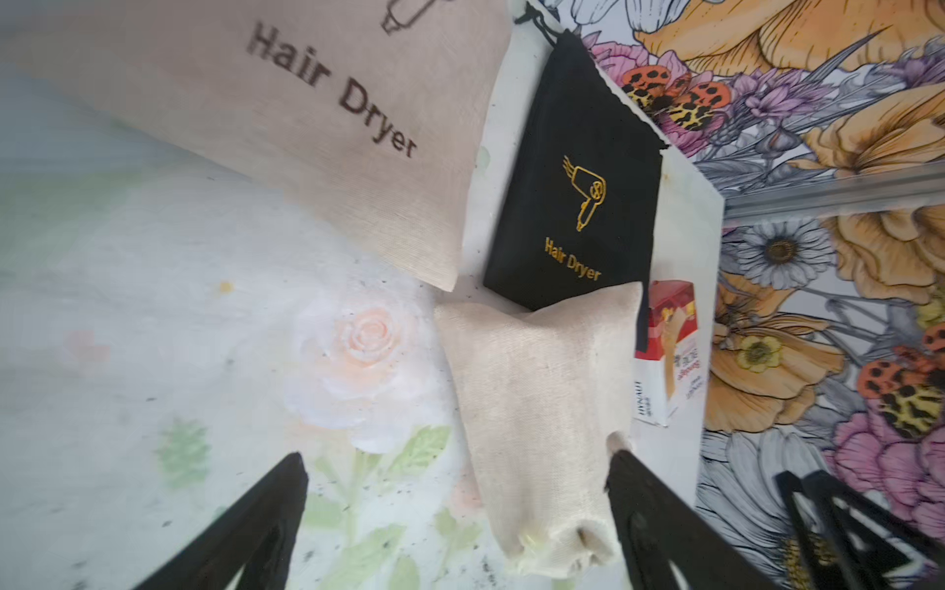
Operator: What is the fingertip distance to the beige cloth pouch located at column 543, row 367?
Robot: 140 mm
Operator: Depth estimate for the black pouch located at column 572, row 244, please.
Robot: 348 mm
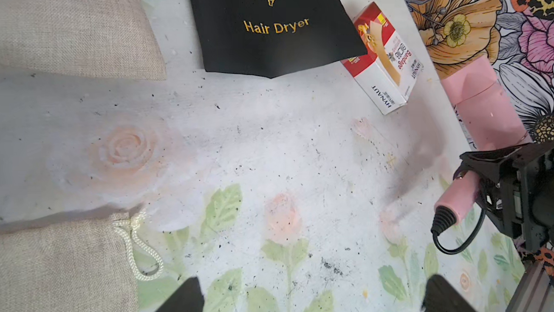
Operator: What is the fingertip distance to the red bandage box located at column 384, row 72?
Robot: 359 mm
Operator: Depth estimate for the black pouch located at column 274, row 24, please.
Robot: 370 mm
